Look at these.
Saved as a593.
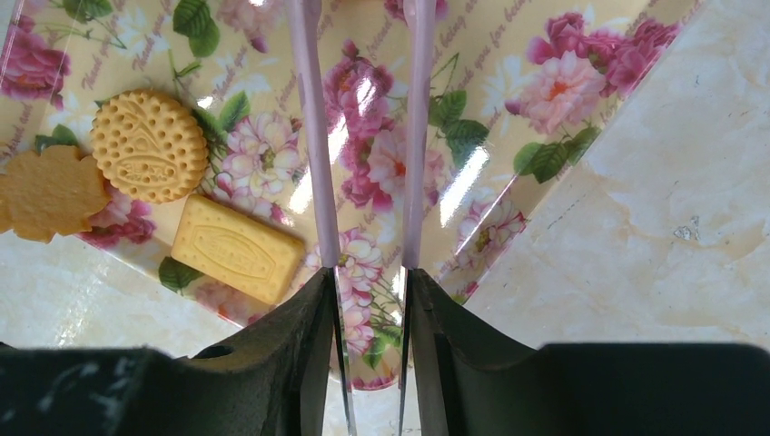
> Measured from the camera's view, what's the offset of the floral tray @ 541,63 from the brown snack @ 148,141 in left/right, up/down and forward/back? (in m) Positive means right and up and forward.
[+0.160, +0.029, -0.008]
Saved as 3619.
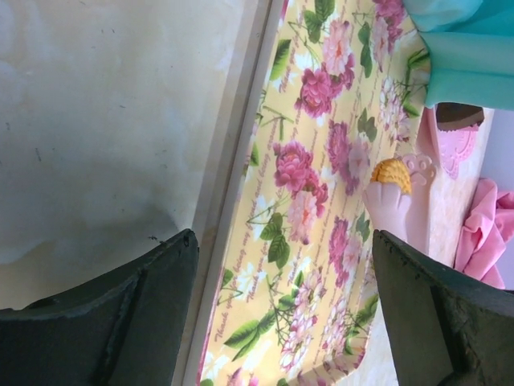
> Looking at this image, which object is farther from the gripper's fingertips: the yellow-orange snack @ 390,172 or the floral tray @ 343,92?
floral tray
